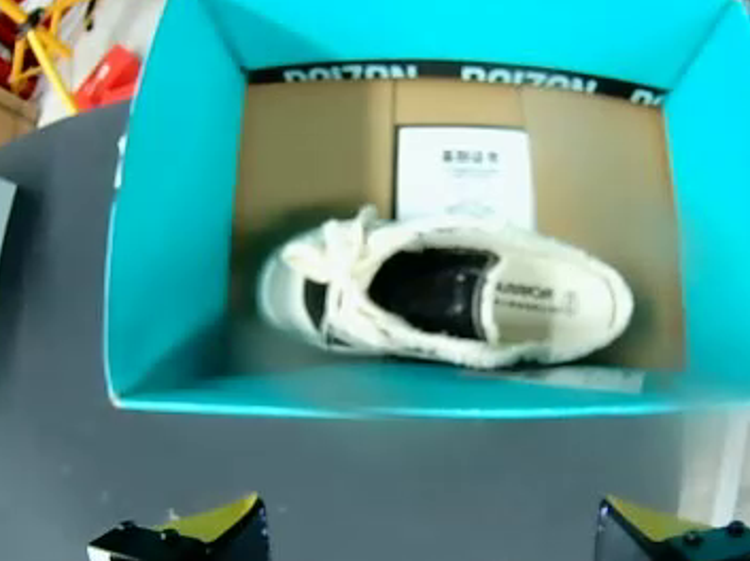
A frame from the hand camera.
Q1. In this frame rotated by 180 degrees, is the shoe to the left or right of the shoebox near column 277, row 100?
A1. left

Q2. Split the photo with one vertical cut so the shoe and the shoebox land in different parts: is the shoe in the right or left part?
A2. right

